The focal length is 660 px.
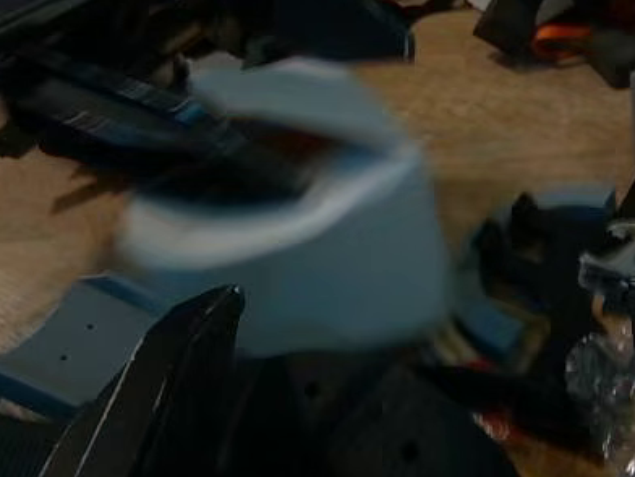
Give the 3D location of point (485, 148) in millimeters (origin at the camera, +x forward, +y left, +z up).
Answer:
(248, -65, 35)

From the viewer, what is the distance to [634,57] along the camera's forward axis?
0.236m

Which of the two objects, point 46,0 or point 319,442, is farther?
point 46,0

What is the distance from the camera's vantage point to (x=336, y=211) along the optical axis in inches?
5.12

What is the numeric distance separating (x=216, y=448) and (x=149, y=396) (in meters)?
0.022

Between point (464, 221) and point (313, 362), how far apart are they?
4.30 inches

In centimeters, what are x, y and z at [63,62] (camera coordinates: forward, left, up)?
(15.9, 5.9, 4.2)

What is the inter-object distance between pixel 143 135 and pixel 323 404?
0.071 metres

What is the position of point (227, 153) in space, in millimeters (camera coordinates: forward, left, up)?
(141, 19, 18)

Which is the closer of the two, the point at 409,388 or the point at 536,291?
the point at 409,388

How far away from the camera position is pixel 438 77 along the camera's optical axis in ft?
1.039

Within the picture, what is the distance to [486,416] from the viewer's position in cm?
13.7

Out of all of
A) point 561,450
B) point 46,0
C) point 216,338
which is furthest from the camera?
point 46,0

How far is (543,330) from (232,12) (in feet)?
0.400

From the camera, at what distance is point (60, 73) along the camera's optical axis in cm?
15.7

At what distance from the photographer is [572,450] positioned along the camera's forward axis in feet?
0.403

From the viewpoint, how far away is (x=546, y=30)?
265 mm

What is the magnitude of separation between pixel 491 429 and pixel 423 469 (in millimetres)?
46

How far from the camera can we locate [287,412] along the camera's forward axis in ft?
0.357

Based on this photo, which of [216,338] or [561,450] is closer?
[216,338]

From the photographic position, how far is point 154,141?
14.4 centimetres

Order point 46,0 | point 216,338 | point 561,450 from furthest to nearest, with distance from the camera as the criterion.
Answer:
1. point 46,0
2. point 561,450
3. point 216,338

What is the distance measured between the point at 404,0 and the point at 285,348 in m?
0.332
